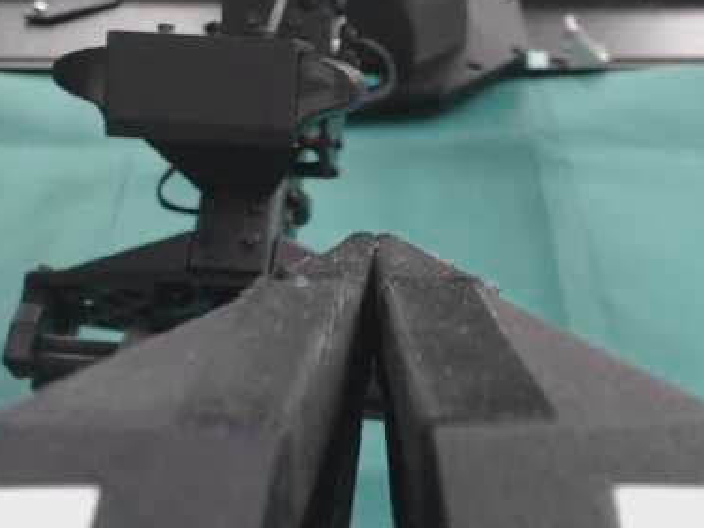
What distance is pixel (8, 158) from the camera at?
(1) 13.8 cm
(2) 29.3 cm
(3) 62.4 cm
(3) 62.4 cm
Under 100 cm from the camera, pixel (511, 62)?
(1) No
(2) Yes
(2) Yes
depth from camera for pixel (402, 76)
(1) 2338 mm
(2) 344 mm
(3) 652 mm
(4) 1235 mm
(3) 652 mm
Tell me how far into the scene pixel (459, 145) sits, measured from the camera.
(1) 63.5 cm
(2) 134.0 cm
(1) 63.5 cm
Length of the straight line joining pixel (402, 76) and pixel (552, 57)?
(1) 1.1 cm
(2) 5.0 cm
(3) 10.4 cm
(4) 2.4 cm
(3) 10.4 cm
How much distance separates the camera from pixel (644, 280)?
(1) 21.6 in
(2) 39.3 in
(1) 21.6 in
